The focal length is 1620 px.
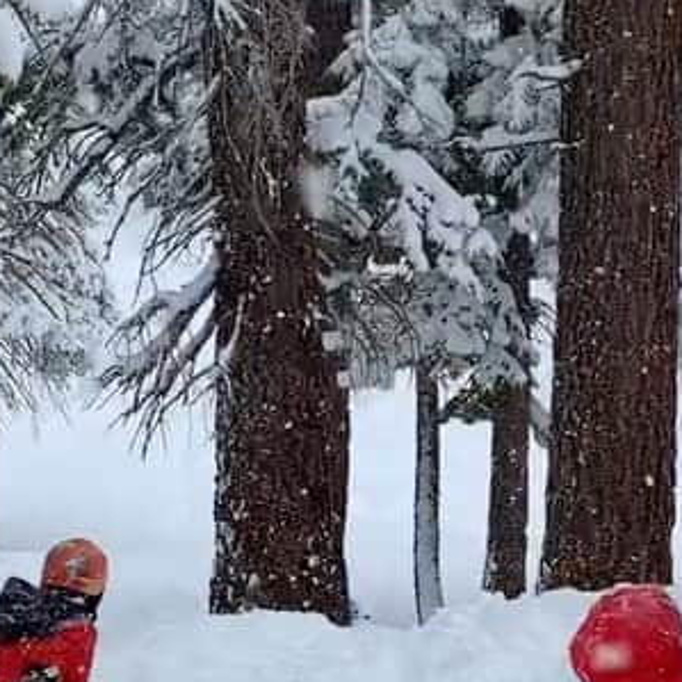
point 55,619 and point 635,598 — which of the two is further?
point 55,619

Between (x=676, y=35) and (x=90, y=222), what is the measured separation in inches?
152

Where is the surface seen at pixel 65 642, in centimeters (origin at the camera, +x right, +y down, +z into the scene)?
(-112, 123, 663)

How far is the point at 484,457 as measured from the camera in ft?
86.0

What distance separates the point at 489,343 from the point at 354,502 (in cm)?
1062

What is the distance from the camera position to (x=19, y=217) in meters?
8.33

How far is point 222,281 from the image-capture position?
944cm

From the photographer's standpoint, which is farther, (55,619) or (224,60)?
(224,60)

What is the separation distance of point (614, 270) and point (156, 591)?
4.60 metres

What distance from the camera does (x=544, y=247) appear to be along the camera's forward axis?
1378 cm

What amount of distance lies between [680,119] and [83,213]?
13.6ft

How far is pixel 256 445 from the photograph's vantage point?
9.22m

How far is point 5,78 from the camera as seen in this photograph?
22.7 ft

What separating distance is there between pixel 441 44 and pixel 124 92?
12.6 feet

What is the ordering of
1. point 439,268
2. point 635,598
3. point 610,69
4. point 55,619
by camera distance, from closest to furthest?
point 635,598
point 55,619
point 610,69
point 439,268

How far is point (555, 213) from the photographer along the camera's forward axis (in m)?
13.4

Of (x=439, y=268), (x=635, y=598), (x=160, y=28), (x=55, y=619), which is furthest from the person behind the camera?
(x=439, y=268)

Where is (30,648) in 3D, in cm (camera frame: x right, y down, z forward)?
(-125, 124, 656)

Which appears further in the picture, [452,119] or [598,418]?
[452,119]

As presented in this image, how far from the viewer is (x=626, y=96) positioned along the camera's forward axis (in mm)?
8517

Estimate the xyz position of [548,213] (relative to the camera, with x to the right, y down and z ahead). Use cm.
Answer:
(171, -105, 1329)

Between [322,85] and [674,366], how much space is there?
4216 millimetres

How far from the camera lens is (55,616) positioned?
6.62m
